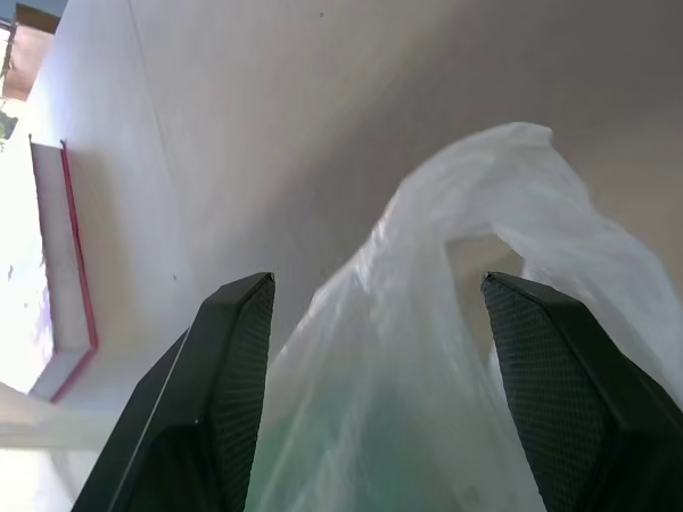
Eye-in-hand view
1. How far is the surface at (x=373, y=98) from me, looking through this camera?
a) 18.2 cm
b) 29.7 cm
a) 18.2 cm
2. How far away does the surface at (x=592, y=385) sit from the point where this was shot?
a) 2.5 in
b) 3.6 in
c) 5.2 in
a) 2.5 in
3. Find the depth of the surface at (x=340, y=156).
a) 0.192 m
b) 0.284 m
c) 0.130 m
a) 0.192 m
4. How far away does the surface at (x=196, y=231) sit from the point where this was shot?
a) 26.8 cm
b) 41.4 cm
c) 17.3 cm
a) 26.8 cm
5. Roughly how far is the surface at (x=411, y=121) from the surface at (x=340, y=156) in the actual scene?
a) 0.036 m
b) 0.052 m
a) 0.036 m
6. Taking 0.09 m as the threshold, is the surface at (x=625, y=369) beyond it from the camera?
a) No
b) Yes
a) No
